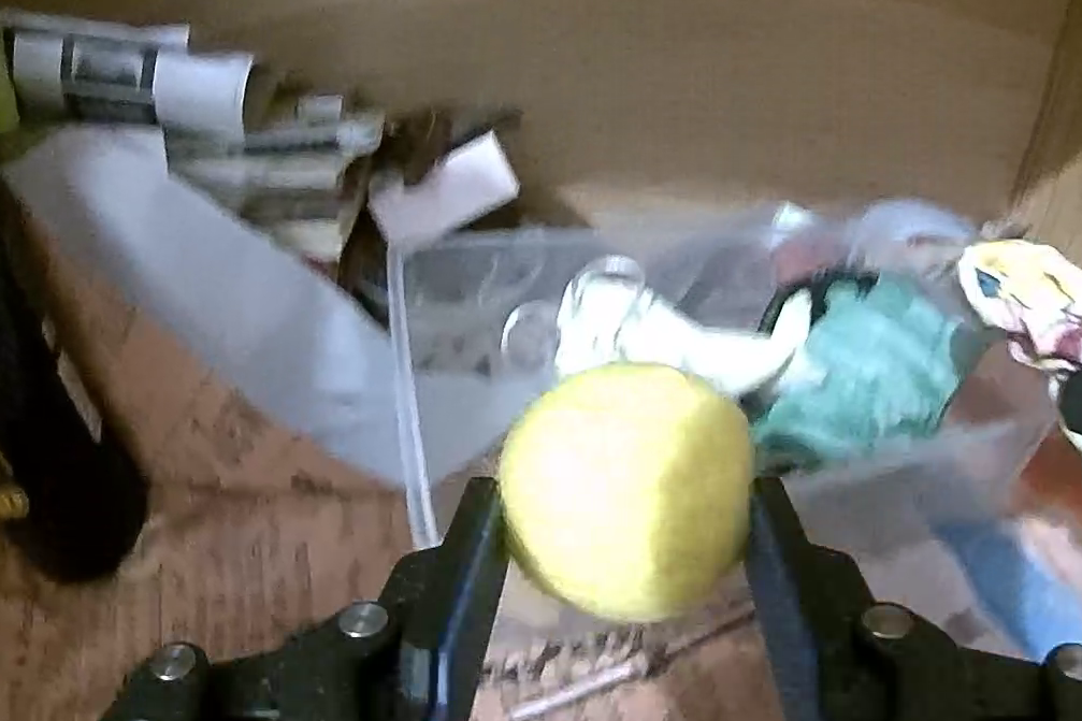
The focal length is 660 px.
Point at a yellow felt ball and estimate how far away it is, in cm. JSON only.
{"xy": [624, 476], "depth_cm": 9.7}
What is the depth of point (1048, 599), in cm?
23.6
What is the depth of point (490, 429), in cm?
29.1
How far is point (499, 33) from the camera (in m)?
0.341
